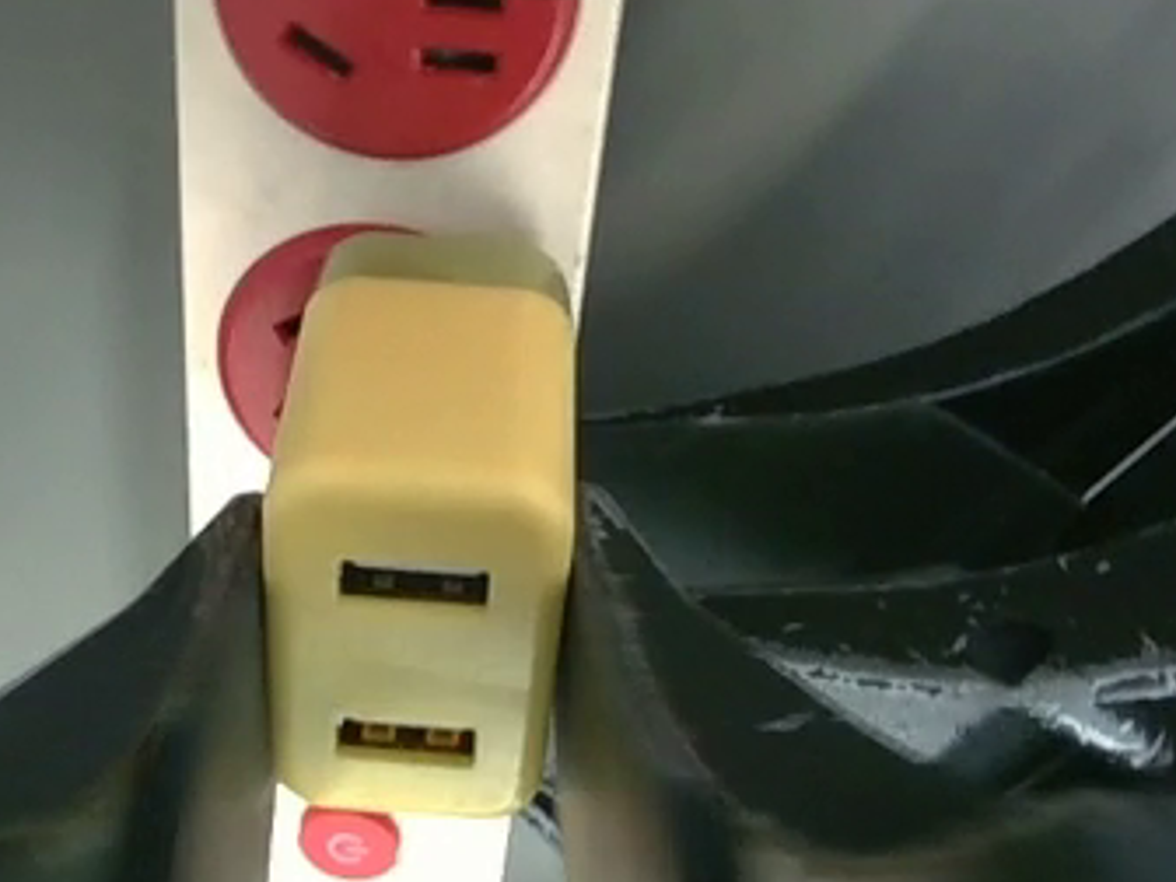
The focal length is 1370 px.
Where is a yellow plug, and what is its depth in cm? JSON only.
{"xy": [425, 456], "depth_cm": 11.8}
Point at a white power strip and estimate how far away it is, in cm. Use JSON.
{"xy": [260, 183], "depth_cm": 14.7}
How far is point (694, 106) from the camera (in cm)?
19.3
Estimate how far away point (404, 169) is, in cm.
14.5
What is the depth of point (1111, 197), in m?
0.219
